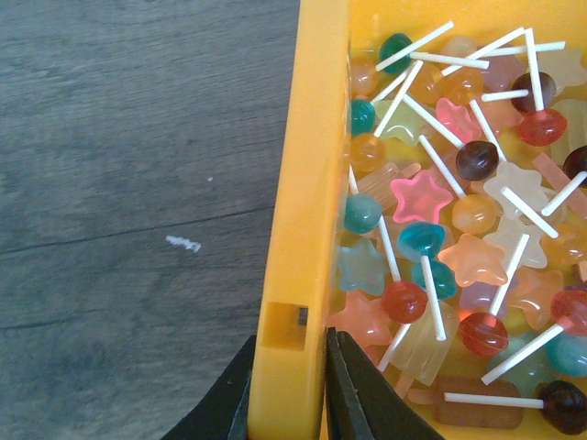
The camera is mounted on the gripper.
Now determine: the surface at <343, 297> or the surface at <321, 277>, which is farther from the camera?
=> the surface at <343, 297>
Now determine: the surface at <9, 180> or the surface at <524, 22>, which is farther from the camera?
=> the surface at <9, 180>
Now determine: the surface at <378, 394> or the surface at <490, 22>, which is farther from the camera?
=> the surface at <490, 22>
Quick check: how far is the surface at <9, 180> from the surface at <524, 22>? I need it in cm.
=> about 21.9 cm
